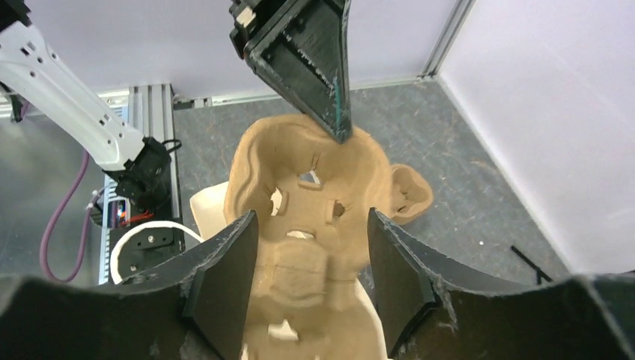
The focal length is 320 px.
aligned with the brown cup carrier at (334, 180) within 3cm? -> No
